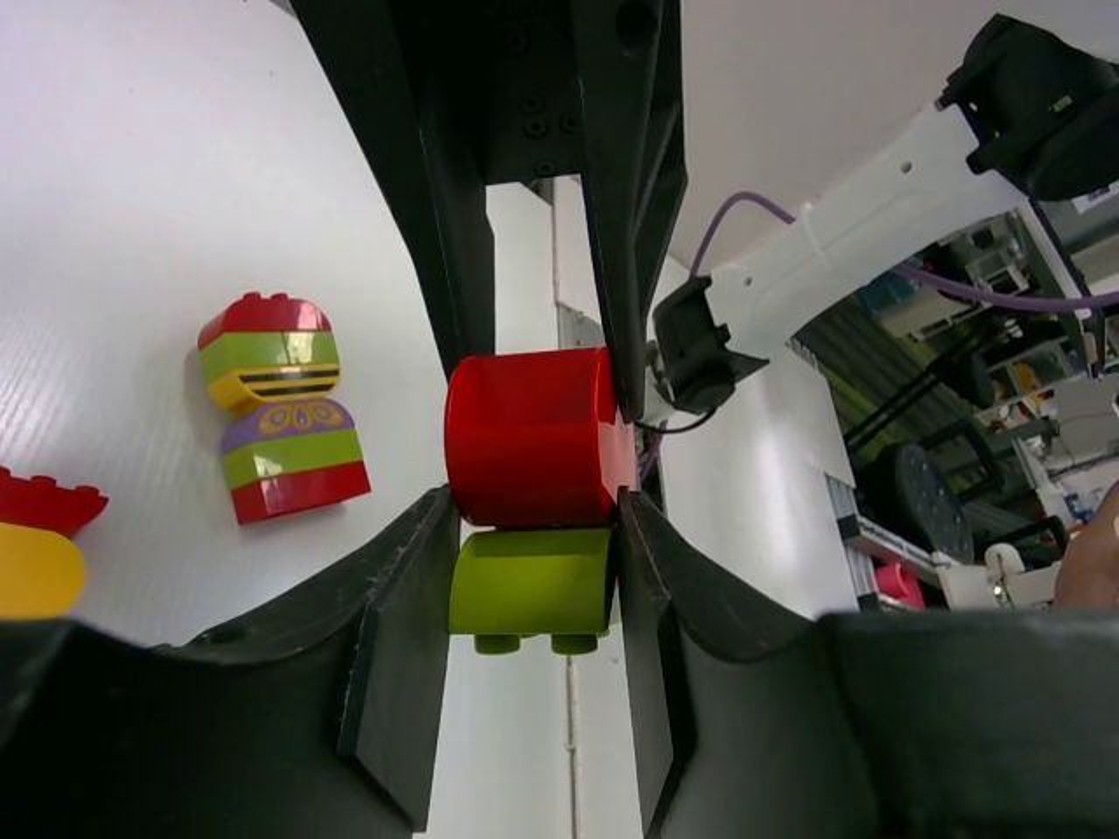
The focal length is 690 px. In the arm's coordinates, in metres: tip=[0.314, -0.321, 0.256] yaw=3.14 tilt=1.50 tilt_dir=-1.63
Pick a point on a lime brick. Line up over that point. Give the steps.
Lime brick: pixel (530, 588)
Spot straight below the gripper: (535, 505)
Gap right in the image ≈ -0.005 m
Gap up in the image ≈ -0.022 m
Image right, in the arm's axes = (cos(yaw), sin(yaw)) = (cos(3.14), sin(3.14)) = (-1.000, 0.002)
Image up, in the arm's axes = (-sin(yaw), cos(yaw)) = (-0.002, -1.000)
Move = gap right * image right + gap up * image up = -0.005 * (-1.000, 0.002) + (-0.022) * (-0.002, -1.000) = (0.005, 0.022) m
Goal = tip + move = (0.314, -0.321) + (0.005, 0.022) = (0.319, -0.299) m
Distance to move = sqrt(0.005^2 + 0.022^2) = 0.023 m
Lined up before moving (within 0.02 m)? 0.023 >= 0.02, so no
